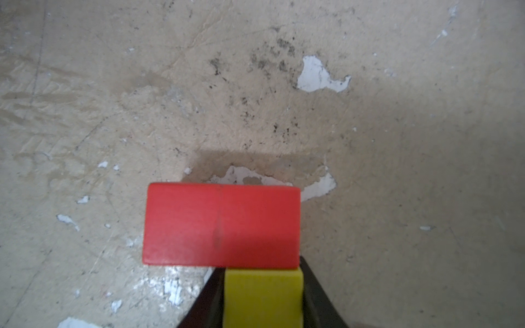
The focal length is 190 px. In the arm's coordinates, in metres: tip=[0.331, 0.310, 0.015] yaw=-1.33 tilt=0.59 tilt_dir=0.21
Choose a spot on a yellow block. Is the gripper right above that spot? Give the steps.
Yellow block: pixel (263, 298)
Where the gripper would land: (259, 268)
Offset right in the picture ≈ 0.001 m
Offset up in the picture ≈ 0.000 m
Picture right, in the arm's axes = (cos(yaw), sin(yaw)) = (cos(-1.33), sin(-1.33)) = (0.238, -0.971)
Picture up, in the arm's axes = (-sin(yaw), cos(yaw)) = (0.971, 0.238)
Move = offset right × picture right + offset up × picture up = 0.001 × (0.238, -0.971) + 0.000 × (0.971, 0.238) = (0.000, -0.001) m
New position = tip + move = (0.331, 0.310) + (0.000, -0.001) = (0.331, 0.309) m
Distance to move = √(0.000² + (-0.001)²) = 0.001 m
Lined up (within 0.02 m)? 0.001 < 0.02, so yes
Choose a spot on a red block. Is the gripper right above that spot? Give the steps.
Red block: pixel (222, 226)
Where the gripper would land: (259, 268)
Offset right in the picture ≈ -0.015 m
Offset up in the picture ≈ 0.024 m
Picture right, in the arm's axes = (cos(yaw), sin(yaw)) = (cos(-1.33), sin(-1.33)) = (0.238, -0.971)
Picture up, in the arm's axes = (-sin(yaw), cos(yaw)) = (0.971, 0.238)
Move = offset right × picture right + offset up × picture up = -0.015 × (0.238, -0.971) + 0.024 × (0.971, 0.238) = (0.020, 0.020) m
New position = tip + move = (0.331, 0.310) + (0.020, 0.020) = (0.351, 0.330) m
Distance to move = √(0.020² + 0.020²) = 0.028 m
Lined up (within 0.02 m)? 0.028 ≥ 0.02, so no
